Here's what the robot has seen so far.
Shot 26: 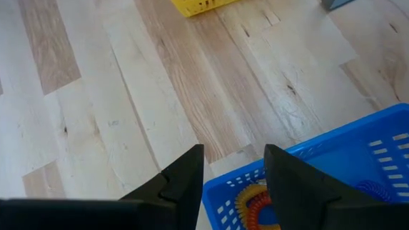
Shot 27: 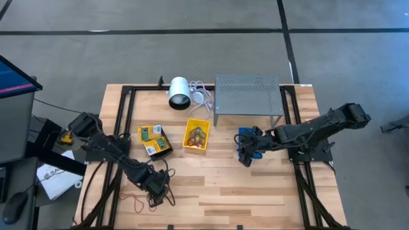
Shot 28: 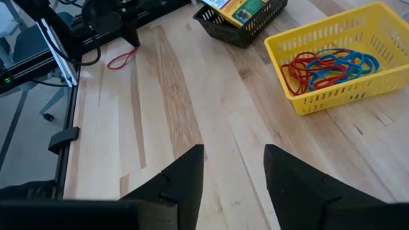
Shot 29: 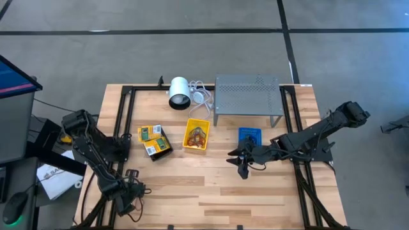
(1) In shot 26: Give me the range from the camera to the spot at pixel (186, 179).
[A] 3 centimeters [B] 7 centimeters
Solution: B
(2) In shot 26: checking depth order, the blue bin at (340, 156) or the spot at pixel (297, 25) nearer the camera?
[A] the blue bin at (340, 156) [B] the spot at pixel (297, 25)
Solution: A
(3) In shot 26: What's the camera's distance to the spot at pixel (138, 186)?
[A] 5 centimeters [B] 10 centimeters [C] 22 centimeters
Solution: C
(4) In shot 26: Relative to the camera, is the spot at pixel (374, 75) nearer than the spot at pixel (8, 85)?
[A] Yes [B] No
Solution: A
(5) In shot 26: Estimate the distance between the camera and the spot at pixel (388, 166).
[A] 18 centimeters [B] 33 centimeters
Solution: A
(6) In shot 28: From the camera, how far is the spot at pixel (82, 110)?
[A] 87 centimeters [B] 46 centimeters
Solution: B
